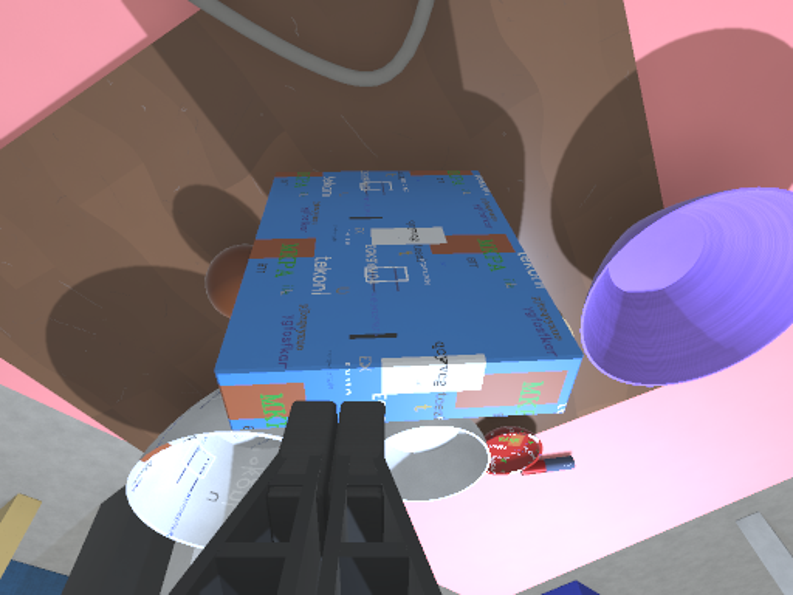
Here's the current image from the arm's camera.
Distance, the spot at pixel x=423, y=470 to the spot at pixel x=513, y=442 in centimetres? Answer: 7.4 centimetres
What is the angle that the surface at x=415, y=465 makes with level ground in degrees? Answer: 53°
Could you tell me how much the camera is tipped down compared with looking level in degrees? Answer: 53°
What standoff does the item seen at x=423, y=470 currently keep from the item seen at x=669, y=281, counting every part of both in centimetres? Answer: 8.9 centimetres
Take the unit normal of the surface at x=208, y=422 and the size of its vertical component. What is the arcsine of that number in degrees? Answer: 15°
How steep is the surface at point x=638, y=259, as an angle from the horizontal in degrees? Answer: 0°
